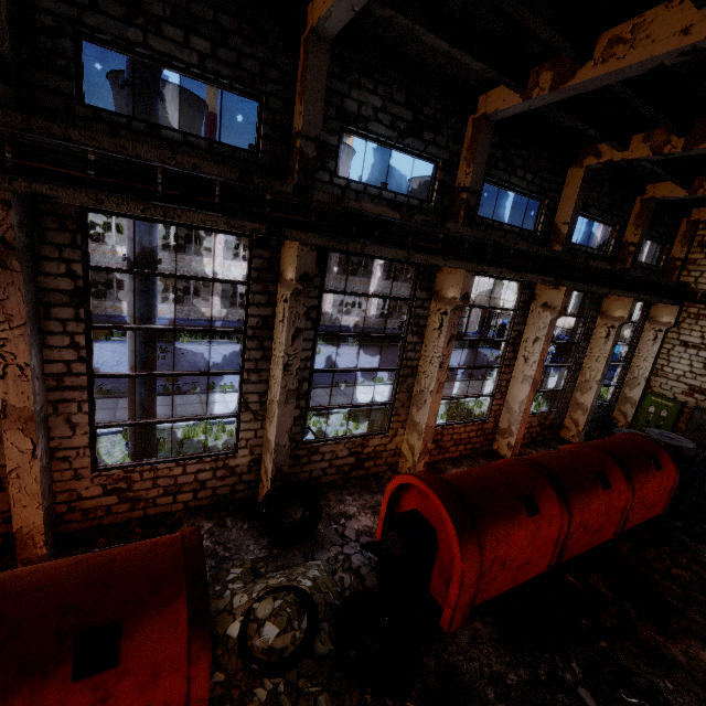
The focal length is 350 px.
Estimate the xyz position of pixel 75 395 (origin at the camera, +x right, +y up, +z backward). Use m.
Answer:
(-5.22, -0.80, -6.64)

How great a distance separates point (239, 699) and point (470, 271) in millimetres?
9340

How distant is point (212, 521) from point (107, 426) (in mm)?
3137

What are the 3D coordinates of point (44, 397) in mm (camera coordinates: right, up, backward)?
(-5520, -800, -6320)

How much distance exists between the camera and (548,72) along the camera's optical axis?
7.14m

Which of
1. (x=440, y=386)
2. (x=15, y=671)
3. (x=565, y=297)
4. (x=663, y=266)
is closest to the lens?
(x=15, y=671)

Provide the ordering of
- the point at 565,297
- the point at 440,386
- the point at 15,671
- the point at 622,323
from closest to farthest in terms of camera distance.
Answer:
the point at 15,671 < the point at 440,386 < the point at 565,297 < the point at 622,323

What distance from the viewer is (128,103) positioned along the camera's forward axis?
661cm

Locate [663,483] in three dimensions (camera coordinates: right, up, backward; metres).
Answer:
(9.19, -3.87, -10.45)

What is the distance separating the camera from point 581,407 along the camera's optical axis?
49.4ft

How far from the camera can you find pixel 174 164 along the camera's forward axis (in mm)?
5535

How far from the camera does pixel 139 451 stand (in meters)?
8.35

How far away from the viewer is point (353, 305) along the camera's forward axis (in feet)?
141

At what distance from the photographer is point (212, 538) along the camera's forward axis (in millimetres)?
7711

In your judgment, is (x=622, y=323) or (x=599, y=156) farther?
(x=622, y=323)

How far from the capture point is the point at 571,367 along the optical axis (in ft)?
48.4

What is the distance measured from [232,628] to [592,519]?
8308mm

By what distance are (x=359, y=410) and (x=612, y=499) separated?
9824 millimetres

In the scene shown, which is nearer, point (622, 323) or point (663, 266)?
point (622, 323)

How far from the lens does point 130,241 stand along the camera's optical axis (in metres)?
7.23

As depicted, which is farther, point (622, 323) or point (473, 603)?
point (622, 323)

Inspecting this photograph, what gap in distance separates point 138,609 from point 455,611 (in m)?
5.05

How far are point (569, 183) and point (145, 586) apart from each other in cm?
1422
